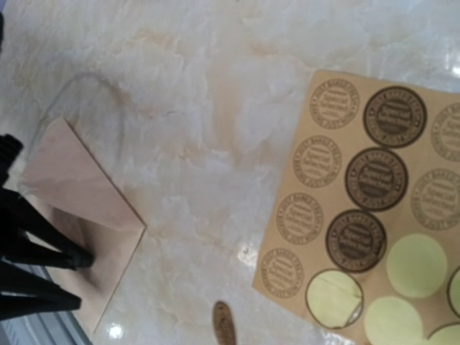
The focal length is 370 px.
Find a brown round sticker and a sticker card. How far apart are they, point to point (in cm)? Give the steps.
Brown round sticker: at (282, 273), depth ≈ 17.4 cm
Sticker card: at (359, 187), depth ≈ 15.5 cm
Offset across the image ≈ 5.3 cm
Depth offset = 17.4 − 15.5 = 1.9 cm
Total distance = √(offset across the image² + depth offset²) = √(5.3² + 1.9²) = 5.6 cm
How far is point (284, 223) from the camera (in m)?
0.18
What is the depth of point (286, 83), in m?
0.18
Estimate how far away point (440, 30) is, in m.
0.14
